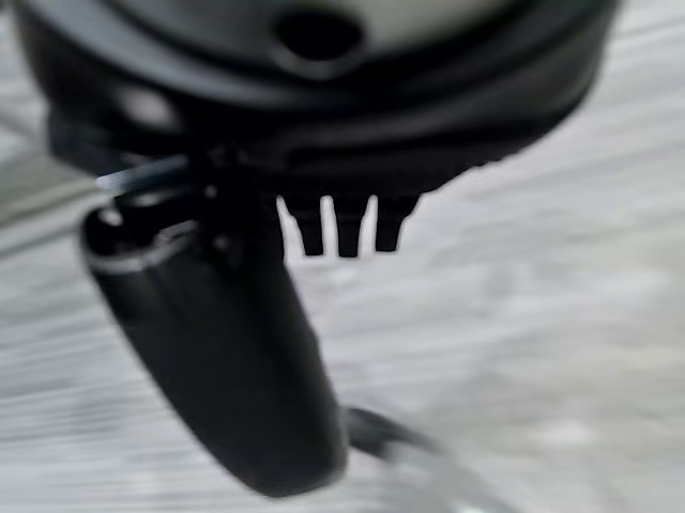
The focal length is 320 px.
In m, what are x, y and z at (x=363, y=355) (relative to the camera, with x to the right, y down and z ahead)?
(0.047, 0.182, 0.669)

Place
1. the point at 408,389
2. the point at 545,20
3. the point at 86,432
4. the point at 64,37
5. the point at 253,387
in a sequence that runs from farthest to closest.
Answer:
the point at 86,432 > the point at 408,389 > the point at 545,20 > the point at 253,387 > the point at 64,37

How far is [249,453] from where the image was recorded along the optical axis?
0.074m

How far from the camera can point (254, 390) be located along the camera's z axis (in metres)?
0.070

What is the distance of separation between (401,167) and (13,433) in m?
1.263

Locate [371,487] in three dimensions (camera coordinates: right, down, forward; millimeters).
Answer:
(60, 423, 621)

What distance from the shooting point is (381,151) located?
0.062 meters

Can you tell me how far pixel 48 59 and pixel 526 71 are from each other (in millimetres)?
85

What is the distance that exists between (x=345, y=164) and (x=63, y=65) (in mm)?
48

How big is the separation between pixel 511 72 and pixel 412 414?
0.647 metres

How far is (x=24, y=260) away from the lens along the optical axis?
0.901 meters

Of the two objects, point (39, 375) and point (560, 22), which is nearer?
point (560, 22)

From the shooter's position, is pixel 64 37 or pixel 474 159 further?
pixel 474 159

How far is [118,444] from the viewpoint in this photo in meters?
0.831

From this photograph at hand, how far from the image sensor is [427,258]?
0.657m

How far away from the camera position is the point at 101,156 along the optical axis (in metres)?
0.056

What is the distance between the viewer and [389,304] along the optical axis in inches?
26.29

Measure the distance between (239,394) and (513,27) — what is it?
9.1 cm

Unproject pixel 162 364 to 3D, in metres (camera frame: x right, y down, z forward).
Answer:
(-0.035, 0.019, 0.063)

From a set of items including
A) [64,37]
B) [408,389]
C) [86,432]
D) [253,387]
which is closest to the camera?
[64,37]

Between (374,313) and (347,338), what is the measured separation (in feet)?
0.258

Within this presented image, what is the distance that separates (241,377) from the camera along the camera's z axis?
0.221 feet
